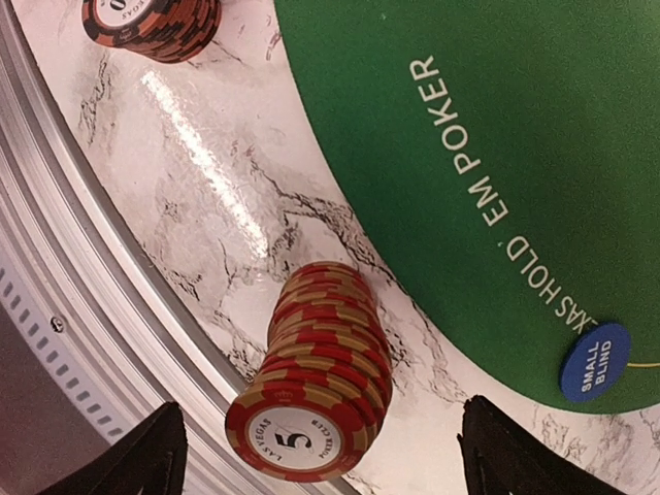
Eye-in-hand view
Which vertical rule-of-thirds line is the blue disc farther from: right or left?
Answer: Left
If a tag for the gripper must sit beside it facing the blue disc, should it go on the gripper's left or right side?
Answer: Right
